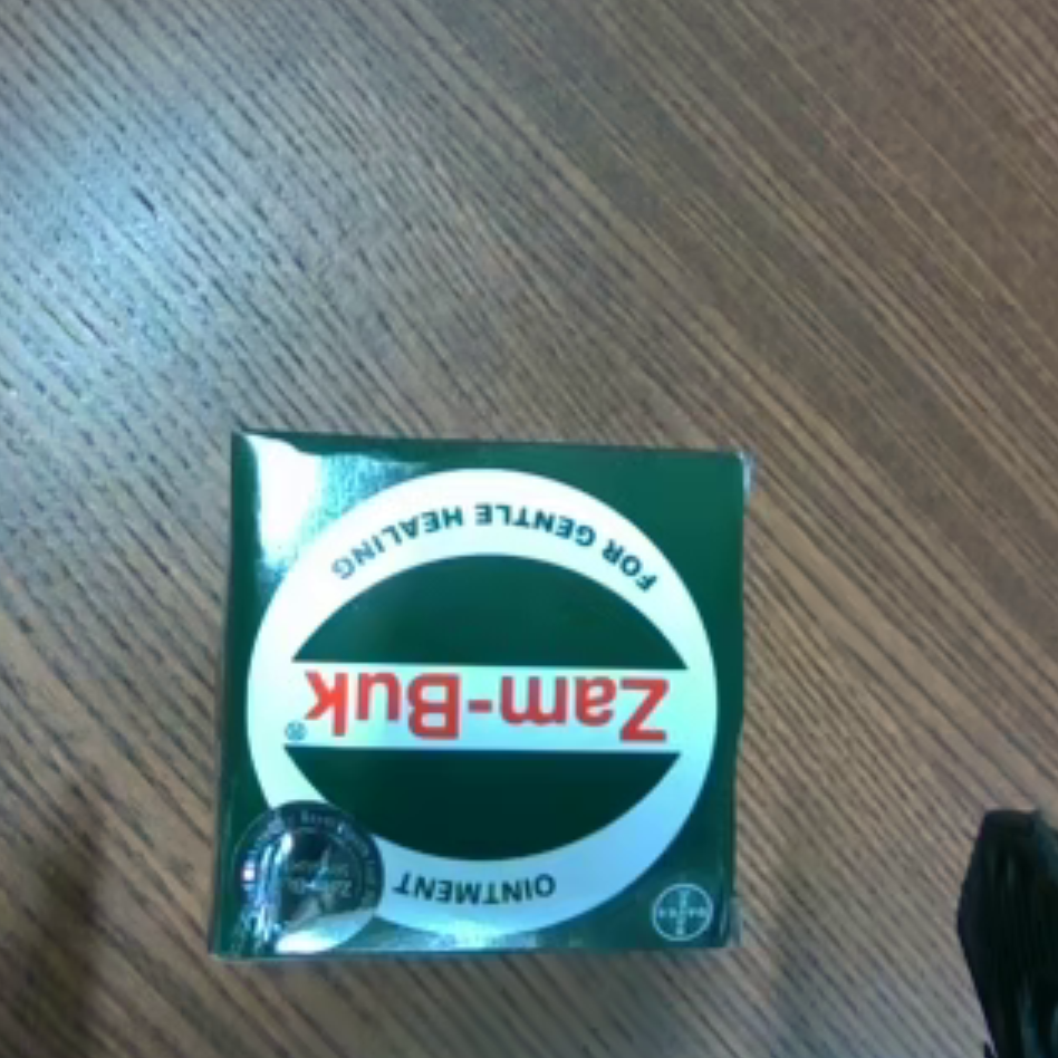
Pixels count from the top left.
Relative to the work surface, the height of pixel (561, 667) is 0.028 meters.
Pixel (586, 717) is 0.028 meters above the work surface.
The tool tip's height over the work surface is 0.061 meters.
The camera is 0.157 meters above the work surface.
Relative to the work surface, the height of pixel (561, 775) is 0.028 meters.
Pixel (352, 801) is 0.027 meters above the work surface.
